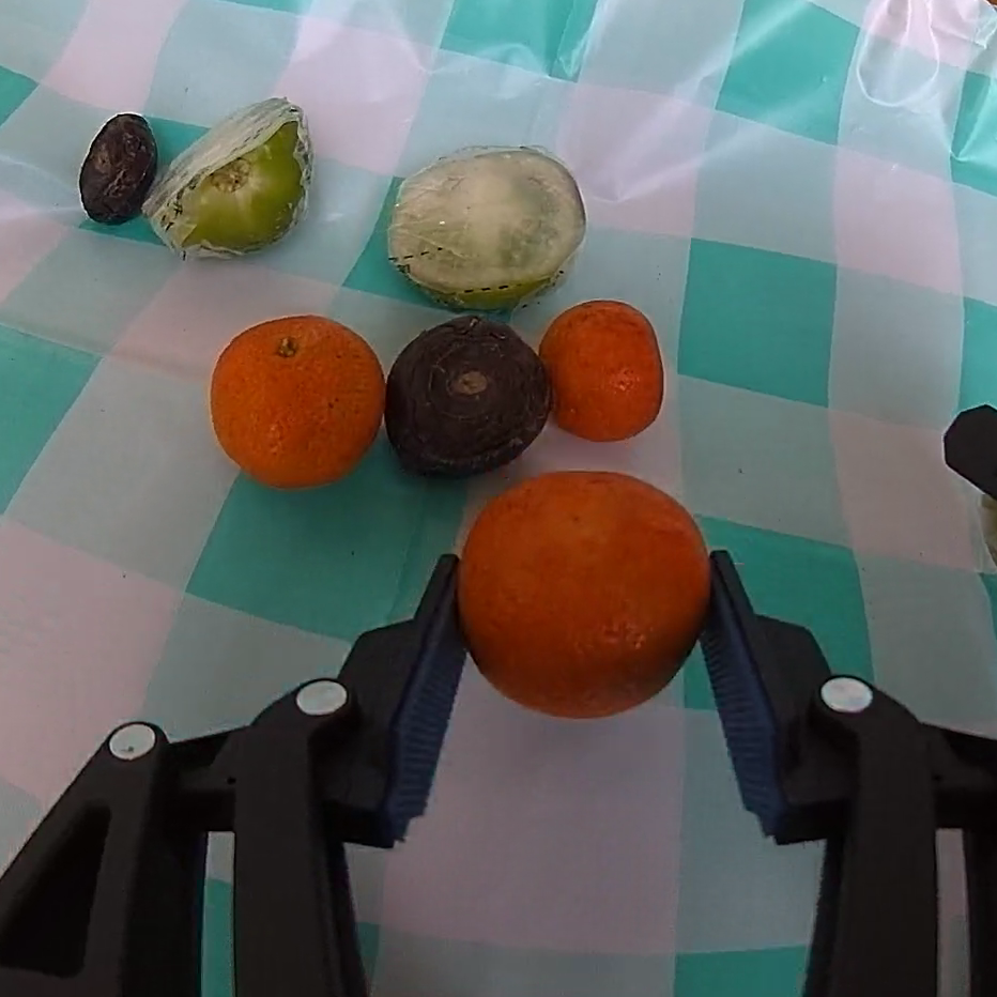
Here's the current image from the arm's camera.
Width across the orange at (581, 568), please. [centimeters] 4.0 centimeters
Width across the orange-yellow fruit at (599, 351), please. [centimeters] 2.9 centimeters
Depth comparison between the orange at (581, 568) and the orange-yellow fruit at (599, 351): which is farther? the orange-yellow fruit
What's the camera depth reading for the dark round fruit at (469, 399) (centimeters)? 15.6 centimeters
What's the length of the vector from the dark round fruit at (469, 399) to the orange-yellow fruit at (599, 351) (centimeters)? 3.5 centimeters
